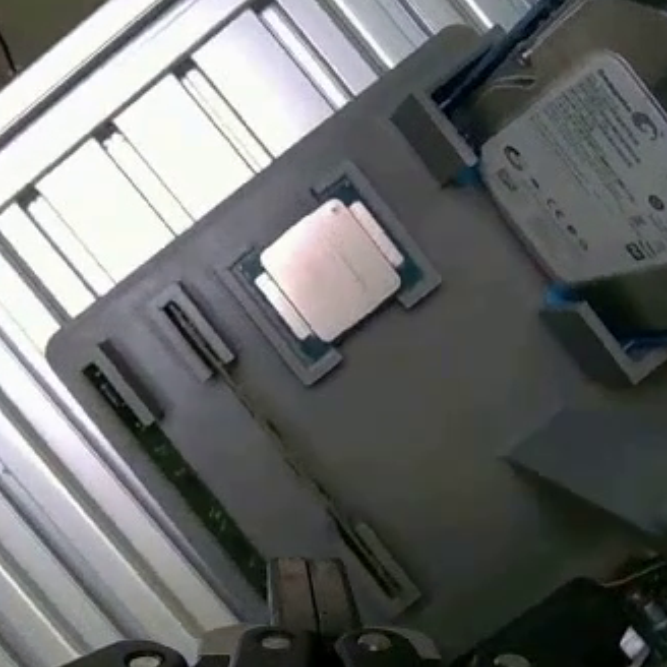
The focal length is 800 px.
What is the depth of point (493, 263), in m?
0.307
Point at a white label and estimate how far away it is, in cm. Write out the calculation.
Pixel: (592, 171)
Endpoints: (539, 100), (661, 265)
Size in the image = sqrt((661 - 539)^2 + (265 - 100)^2) = 205 px
Real size: about 5.9 cm
Depth = focal length * real size / size in the image = 800 * 5.9 / 205 = 23.0 cm
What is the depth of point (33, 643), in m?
0.324
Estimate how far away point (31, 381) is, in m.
0.320
